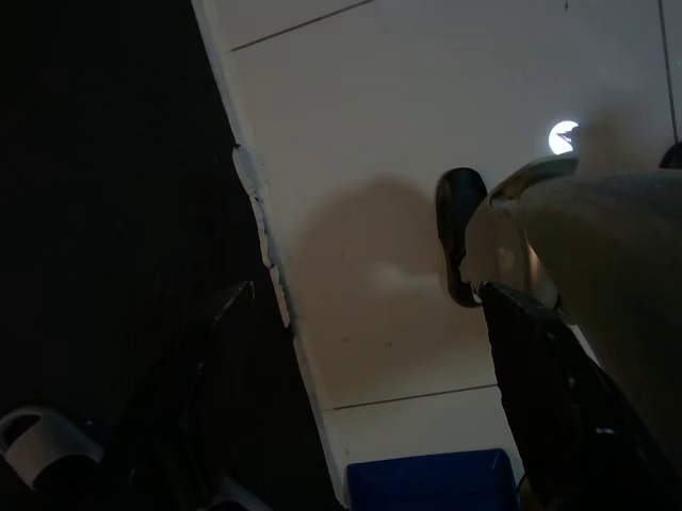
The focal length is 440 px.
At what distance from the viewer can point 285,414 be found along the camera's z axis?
2.285 ft

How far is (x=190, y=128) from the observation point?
24.34 inches

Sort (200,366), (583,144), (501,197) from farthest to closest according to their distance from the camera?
(583,144), (501,197), (200,366)

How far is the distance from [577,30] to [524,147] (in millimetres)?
151

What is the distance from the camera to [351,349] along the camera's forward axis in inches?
26.17

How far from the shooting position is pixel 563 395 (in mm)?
72

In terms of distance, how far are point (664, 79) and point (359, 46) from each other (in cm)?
38.1

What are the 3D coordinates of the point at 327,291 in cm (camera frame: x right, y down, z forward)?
(-2.7, 5.1, 64.9)

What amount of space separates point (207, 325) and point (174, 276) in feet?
2.067

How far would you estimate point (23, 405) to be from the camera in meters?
0.754

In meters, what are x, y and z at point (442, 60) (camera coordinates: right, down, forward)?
(0.127, -0.257, 0.562)

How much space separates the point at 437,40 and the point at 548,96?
15.9 cm

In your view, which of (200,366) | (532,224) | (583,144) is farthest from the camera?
(583,144)

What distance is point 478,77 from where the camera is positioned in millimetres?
560

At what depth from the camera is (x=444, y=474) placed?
68.2cm

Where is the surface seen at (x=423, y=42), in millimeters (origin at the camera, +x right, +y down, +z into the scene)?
(102, -281, 562)

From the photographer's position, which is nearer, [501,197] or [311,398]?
[501,197]

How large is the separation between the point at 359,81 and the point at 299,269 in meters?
0.278

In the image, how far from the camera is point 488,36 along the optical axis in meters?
0.548

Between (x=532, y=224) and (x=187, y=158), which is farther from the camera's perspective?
(x=187, y=158)

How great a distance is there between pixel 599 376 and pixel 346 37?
0.592m

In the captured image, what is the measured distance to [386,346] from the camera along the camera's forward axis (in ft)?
2.156
